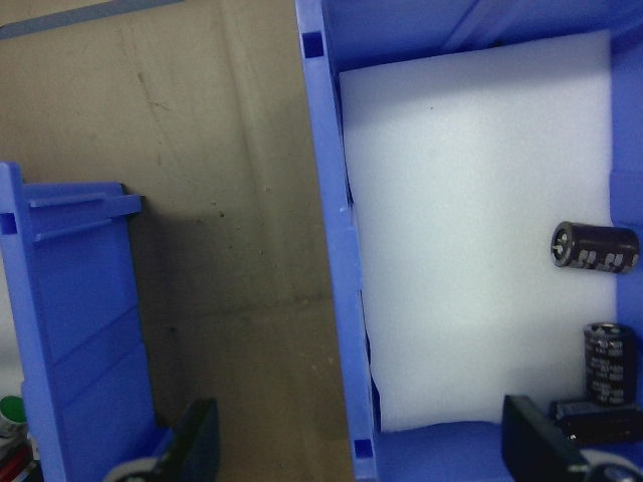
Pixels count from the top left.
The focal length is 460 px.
For this image, determine the depth of pixel 326,291. Answer in mm. Tell me briefly.
Close to 352mm.

distance from camera to pixel 255,256 in mm? Tell me briefly.
Maybe 351mm.

How far away does pixel 127,205 sit from the point where this was shot in mm? Tell me briefly.
Approximately 329mm.

What's the range from the camera to pixel 510,194 in mm? Tell me briefly.
Around 313mm.

For pixel 54,275 and pixel 26,93, which is farther from the camera? Tell me briefly.
Pixel 26,93 is deeper.

Camera distance of pixel 367,245 in mm? Tell me briefly.
I'd estimate 320mm.

